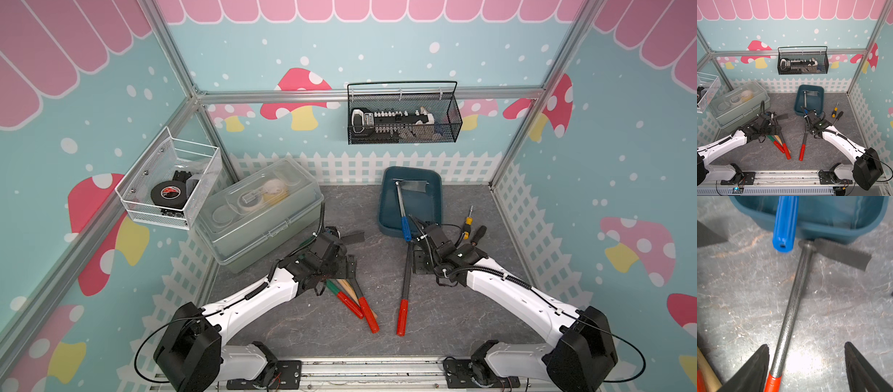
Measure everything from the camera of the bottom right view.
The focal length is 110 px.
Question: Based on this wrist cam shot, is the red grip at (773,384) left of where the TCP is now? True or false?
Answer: True

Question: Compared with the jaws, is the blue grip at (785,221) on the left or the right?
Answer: Left

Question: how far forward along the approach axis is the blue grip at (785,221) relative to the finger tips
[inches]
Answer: 3.5 inches

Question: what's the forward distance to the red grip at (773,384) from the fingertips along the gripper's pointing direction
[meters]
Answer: 0.041 meters

